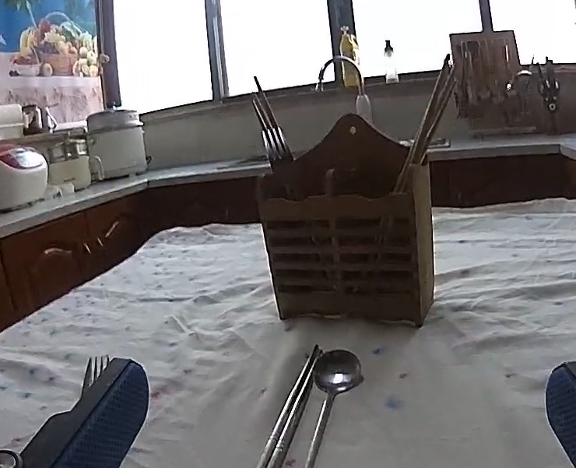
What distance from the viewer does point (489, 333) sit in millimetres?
358

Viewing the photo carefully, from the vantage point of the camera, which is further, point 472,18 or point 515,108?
point 472,18

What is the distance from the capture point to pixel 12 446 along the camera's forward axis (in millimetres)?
279

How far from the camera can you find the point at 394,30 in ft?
6.633

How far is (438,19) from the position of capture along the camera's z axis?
6.396 feet

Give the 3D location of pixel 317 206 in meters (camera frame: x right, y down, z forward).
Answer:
(0.026, -0.024, 0.420)

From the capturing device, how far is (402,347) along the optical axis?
0.370 metres

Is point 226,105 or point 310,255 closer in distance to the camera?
point 310,255

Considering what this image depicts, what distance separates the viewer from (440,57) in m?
1.986

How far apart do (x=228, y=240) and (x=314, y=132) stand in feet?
4.622

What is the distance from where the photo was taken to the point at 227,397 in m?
0.333

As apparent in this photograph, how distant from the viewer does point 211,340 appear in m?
0.431

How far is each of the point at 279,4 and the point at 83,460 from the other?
2399 millimetres

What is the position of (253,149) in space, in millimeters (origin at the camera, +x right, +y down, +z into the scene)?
(-166, -396, 2229)

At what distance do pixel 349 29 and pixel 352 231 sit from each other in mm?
1768

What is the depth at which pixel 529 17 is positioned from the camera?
5.929 feet

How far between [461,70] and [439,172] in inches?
20.55

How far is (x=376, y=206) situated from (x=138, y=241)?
1418 mm

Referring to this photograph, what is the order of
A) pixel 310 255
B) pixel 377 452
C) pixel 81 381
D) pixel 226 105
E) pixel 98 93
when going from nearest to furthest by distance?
pixel 377 452, pixel 81 381, pixel 310 255, pixel 226 105, pixel 98 93

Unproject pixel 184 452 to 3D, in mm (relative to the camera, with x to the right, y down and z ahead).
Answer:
(-67, 135, 272)

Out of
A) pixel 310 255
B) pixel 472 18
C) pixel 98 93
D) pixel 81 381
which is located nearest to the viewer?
pixel 81 381

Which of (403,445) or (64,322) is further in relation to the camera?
(64,322)

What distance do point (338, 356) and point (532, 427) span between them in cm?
14.9
